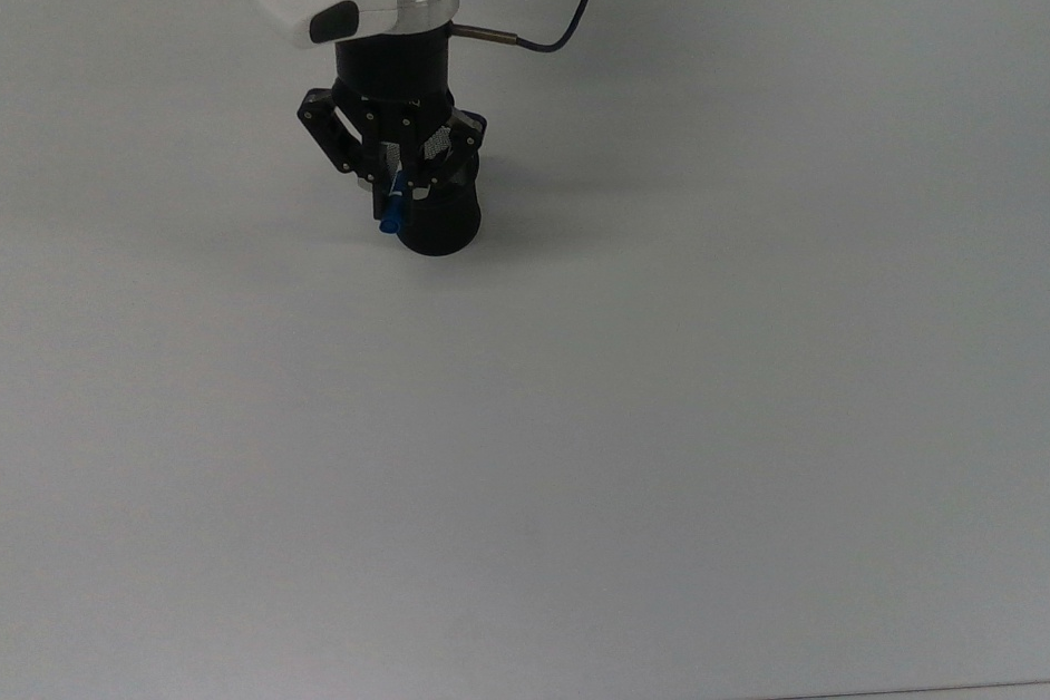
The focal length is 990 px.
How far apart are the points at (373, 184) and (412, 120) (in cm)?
7.5
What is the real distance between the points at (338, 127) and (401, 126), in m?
0.060
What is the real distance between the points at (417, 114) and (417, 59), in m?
0.058
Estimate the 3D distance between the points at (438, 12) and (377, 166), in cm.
14.7
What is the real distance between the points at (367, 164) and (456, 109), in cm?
8.0
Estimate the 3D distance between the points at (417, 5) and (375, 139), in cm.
12.7
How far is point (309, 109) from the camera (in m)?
0.696
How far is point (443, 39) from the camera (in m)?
0.649
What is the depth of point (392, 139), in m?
0.709
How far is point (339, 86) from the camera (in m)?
0.682
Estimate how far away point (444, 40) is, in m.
0.649
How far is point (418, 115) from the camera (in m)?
0.691
